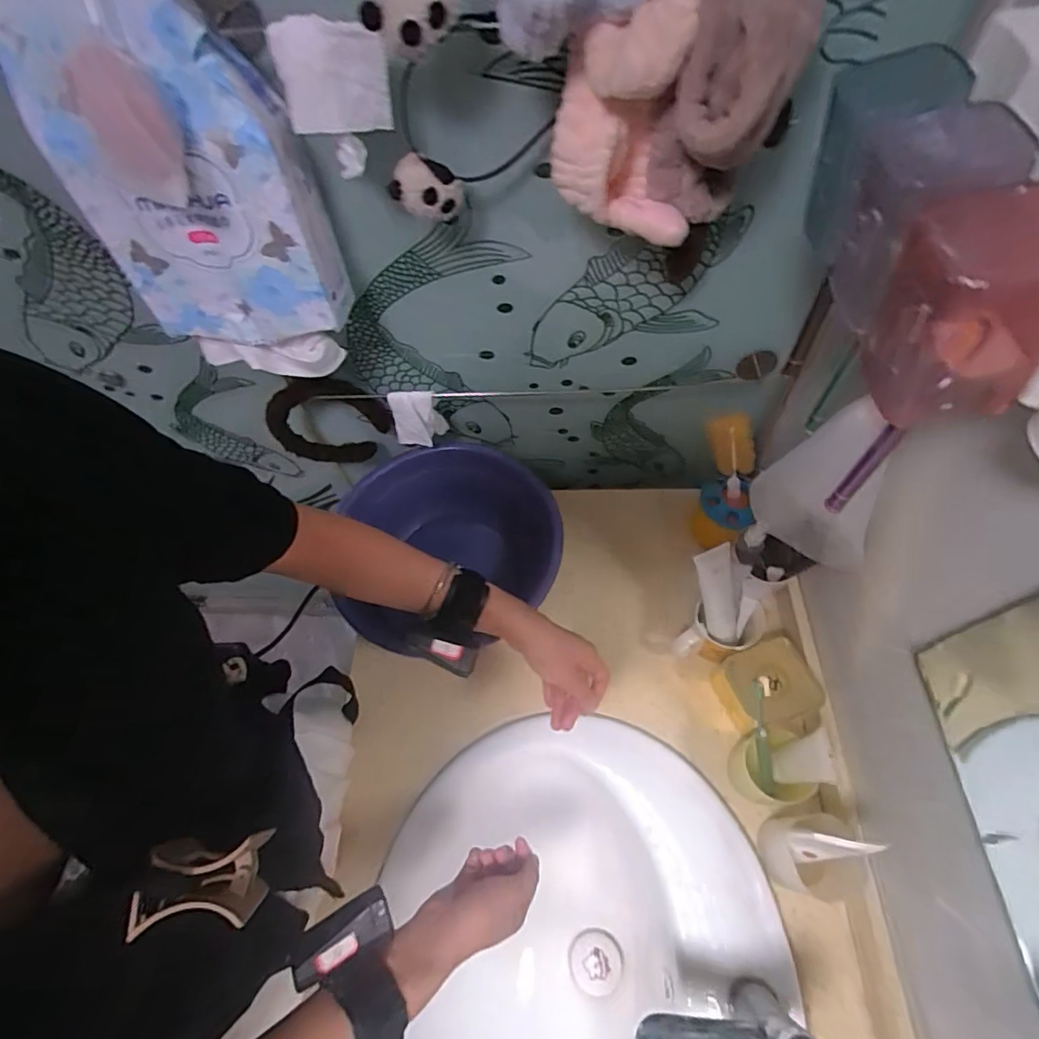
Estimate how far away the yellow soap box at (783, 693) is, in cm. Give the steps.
Endpoints: (744, 648), (797, 740)
Actual span ≈ 13.4 cm
Span in the image = √((797 - 744)² + (740 - 648)²) = 106 px
Focal length ≈ 520 px
Distance from the camera = focal length × actual span / span in the image = 520 × 13.4 / 106 = 65.7 cm
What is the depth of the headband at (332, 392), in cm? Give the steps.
Endpoints: (265, 414), (393, 426)
Actual span ≈ 19.6 cm
Span in the image = √((393 - 265)² + (426 - 414)²) = 129 px
Distance from the camera = focal length × actual span / span in the image = 520 × 19.6 / 129 = 79.0 cm
